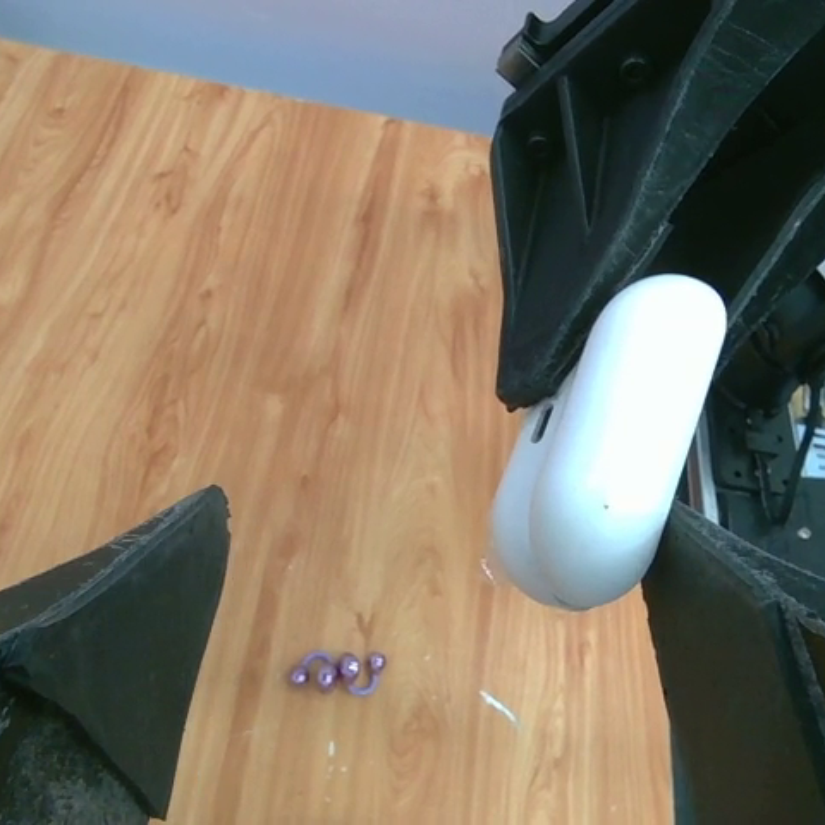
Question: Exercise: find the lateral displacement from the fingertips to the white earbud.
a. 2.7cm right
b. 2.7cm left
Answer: a.

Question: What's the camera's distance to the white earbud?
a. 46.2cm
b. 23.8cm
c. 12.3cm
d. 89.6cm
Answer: c.

